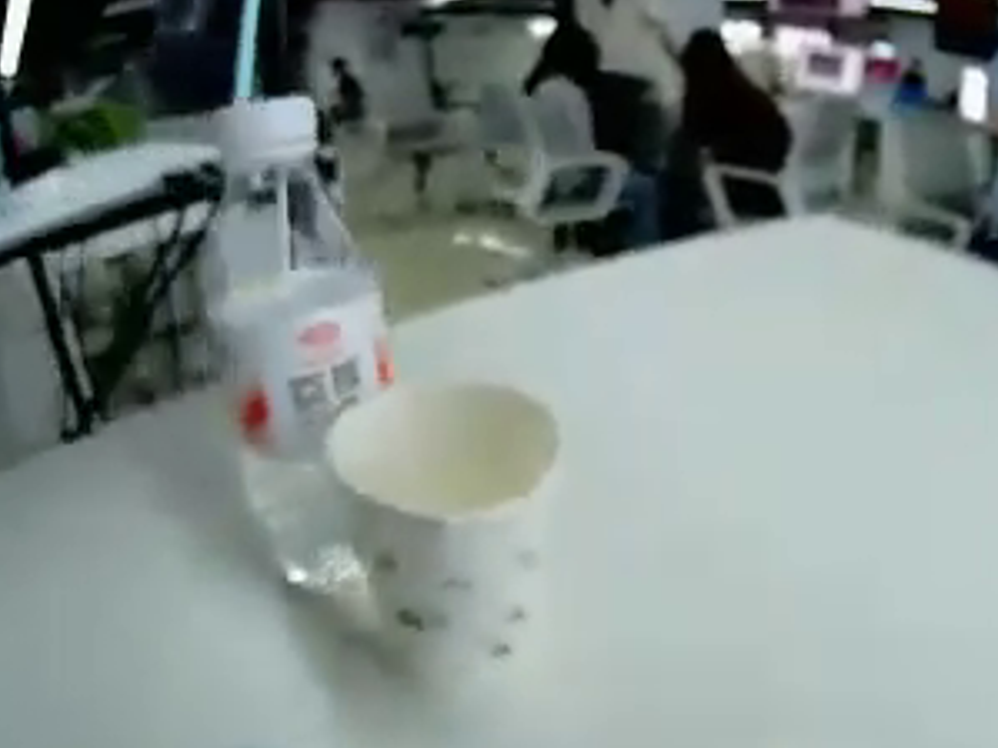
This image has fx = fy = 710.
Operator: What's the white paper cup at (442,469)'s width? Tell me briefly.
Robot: The breadth of the white paper cup at (442,469) is about 2.1 in.
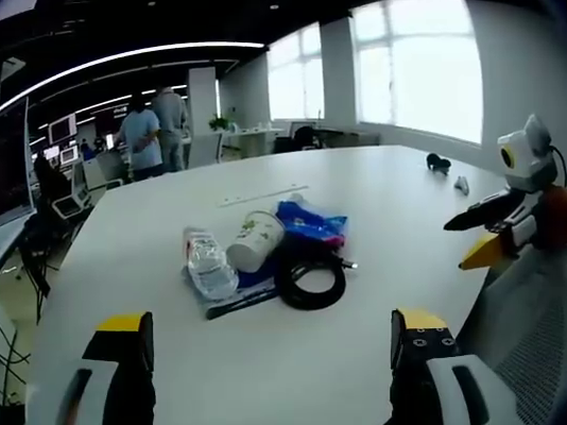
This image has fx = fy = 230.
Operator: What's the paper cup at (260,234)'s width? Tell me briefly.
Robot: The breadth of the paper cup at (260,234) is about 2.1 in.
